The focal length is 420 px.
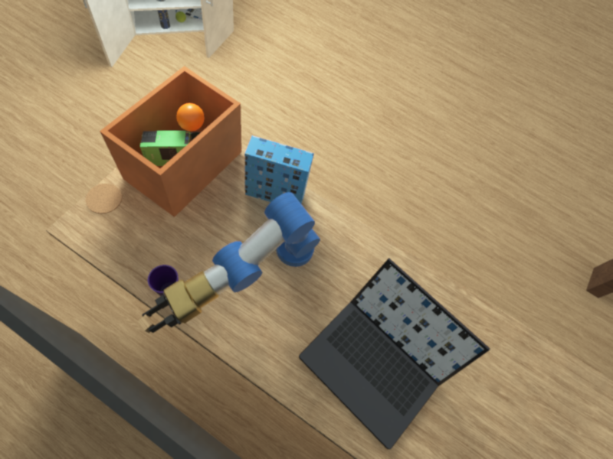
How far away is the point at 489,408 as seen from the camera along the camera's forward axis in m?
1.090

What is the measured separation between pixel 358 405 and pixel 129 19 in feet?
7.513

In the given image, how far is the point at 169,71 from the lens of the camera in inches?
91.32

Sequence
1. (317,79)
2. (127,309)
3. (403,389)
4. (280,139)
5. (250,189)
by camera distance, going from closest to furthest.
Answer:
(403,389), (250,189), (127,309), (280,139), (317,79)

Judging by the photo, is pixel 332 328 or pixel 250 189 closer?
pixel 332 328

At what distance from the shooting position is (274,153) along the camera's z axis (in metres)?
1.098

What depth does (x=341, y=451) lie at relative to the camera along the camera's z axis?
1.610m

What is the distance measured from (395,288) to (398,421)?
326 millimetres

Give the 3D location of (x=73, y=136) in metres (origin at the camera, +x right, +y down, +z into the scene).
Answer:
(-1.132, -0.453, 2.066)

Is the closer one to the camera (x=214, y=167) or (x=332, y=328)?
(x=332, y=328)

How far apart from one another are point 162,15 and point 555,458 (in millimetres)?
2605

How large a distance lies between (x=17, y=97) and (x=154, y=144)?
1.518 metres

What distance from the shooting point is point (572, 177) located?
2.345 m

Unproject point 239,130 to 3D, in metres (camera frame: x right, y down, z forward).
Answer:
(-0.195, -0.289, 1.234)

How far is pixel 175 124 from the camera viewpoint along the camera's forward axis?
4.202 feet

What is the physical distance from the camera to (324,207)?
1.288 m

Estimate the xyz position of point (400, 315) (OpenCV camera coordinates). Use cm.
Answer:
(23.8, 21.9, 107.6)

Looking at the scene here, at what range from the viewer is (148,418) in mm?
734

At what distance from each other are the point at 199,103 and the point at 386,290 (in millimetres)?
758

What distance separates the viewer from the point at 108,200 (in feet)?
3.957

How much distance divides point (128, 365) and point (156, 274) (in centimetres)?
78.9

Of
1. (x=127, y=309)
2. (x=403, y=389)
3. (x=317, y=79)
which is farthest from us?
(x=317, y=79)
